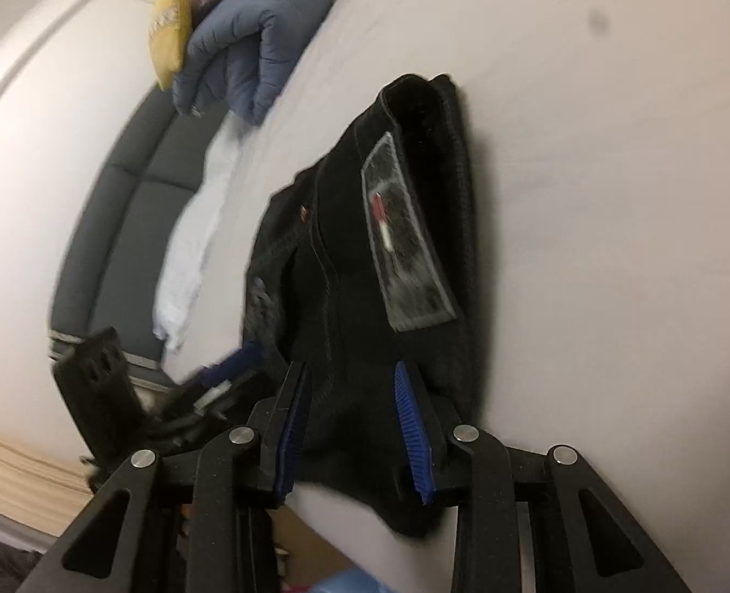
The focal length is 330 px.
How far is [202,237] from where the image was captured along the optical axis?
1.19 meters

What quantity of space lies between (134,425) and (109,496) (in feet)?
0.69

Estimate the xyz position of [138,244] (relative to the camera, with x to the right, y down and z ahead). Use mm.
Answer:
(-1225, -288, 1513)

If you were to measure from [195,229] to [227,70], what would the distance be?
2.112 feet

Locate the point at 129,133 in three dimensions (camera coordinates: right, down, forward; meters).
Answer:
(-1.435, -1.008, 1.517)

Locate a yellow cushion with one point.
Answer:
[169,28]

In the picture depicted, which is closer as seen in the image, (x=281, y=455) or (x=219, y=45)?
(x=281, y=455)

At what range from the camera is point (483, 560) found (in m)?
0.04

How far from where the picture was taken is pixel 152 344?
1471mm

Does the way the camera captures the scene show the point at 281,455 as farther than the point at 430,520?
No

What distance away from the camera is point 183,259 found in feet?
3.86

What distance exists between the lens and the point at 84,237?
1331 mm

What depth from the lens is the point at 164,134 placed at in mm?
1642

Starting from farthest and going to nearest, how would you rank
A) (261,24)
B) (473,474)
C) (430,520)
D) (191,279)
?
(191,279) → (261,24) → (430,520) → (473,474)

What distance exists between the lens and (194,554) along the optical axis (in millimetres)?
39

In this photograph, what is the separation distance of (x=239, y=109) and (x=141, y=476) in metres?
1.32

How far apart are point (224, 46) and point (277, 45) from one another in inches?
8.36

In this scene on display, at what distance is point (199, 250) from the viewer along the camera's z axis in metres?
1.16
